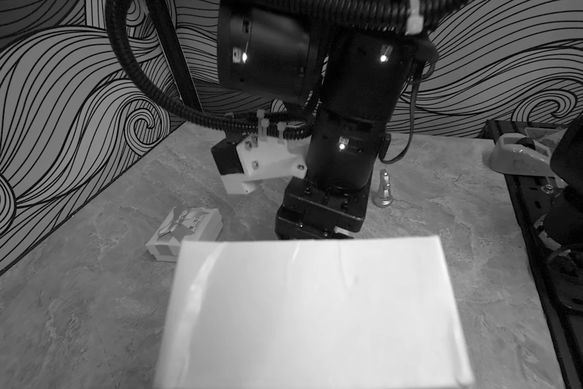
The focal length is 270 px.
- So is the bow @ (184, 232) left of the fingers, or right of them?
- Left
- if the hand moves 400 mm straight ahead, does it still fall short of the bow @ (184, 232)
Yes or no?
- No
